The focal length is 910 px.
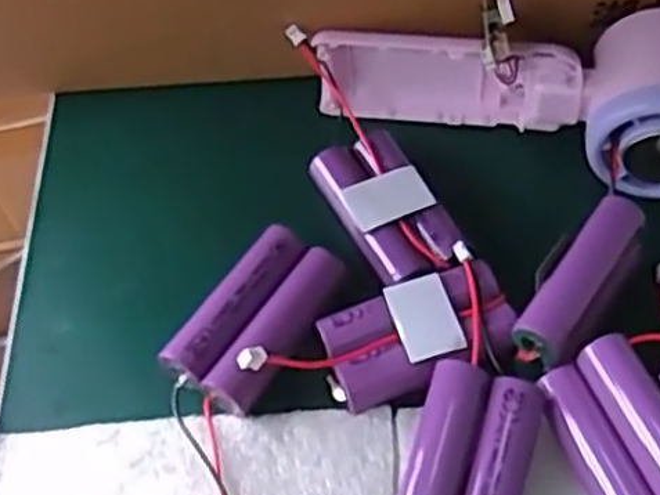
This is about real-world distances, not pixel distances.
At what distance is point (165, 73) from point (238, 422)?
161mm

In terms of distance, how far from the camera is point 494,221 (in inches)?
14.96

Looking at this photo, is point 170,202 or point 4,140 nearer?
point 170,202

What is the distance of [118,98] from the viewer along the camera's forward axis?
1.318 ft

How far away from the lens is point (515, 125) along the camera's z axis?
1.241 ft

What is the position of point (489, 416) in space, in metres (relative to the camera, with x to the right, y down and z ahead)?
(0.049, 0.052, 0.283)

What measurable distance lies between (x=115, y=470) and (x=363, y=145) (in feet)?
0.50

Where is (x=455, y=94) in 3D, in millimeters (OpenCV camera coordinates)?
(53, -64, 380)

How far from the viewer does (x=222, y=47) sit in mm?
374

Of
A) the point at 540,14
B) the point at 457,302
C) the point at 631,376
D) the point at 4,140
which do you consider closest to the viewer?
the point at 631,376

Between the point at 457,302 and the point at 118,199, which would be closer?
the point at 457,302

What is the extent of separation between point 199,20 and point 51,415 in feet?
0.52

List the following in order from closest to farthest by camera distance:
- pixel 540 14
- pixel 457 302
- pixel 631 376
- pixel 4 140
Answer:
pixel 631 376, pixel 457 302, pixel 540 14, pixel 4 140

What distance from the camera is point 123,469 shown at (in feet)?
1.00

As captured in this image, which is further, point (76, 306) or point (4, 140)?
point (4, 140)

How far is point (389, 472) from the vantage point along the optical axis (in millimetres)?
295

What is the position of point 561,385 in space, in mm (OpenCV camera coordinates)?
(76, 45, 297)

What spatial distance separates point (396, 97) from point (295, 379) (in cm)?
13.7

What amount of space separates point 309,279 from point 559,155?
0.401 ft

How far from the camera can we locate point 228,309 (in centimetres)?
31.9

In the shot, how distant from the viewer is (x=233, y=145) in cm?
38.4

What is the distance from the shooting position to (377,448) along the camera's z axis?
301 millimetres

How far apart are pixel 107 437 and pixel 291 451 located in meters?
0.06
